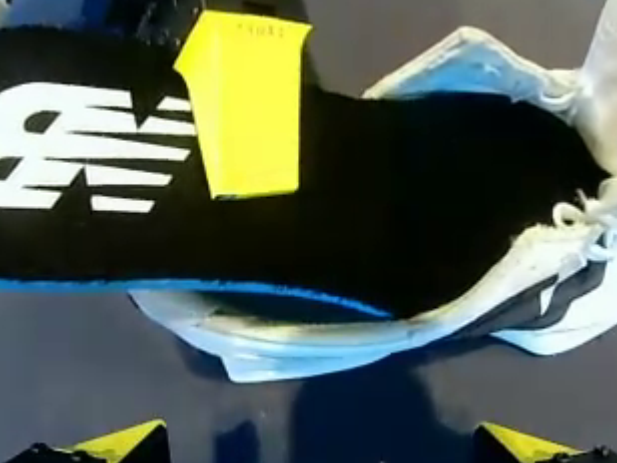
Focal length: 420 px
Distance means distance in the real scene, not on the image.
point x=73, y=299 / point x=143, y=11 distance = 7 in
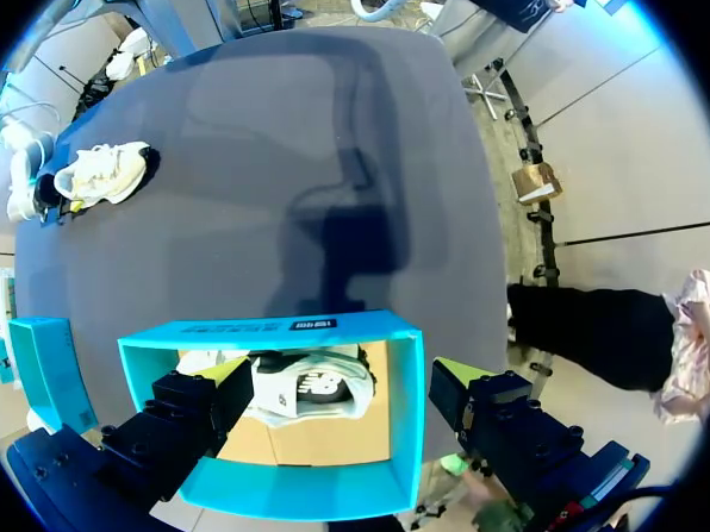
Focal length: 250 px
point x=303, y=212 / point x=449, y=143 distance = 12 in
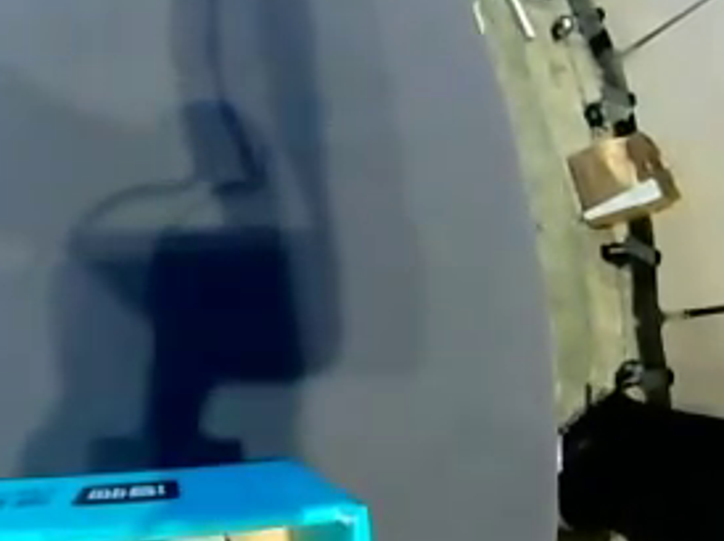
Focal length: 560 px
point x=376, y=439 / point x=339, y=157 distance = 8 in
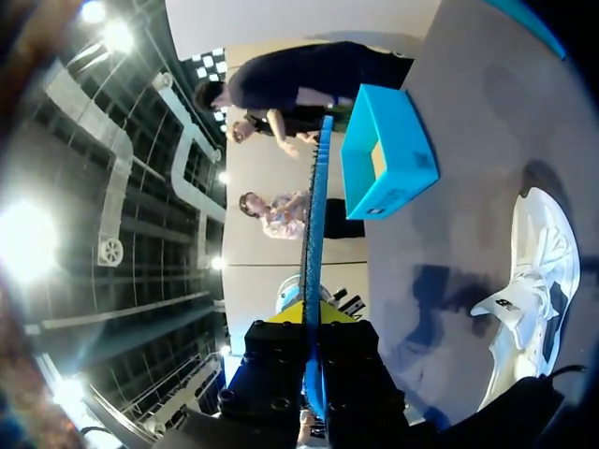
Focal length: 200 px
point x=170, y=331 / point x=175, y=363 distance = 44 in
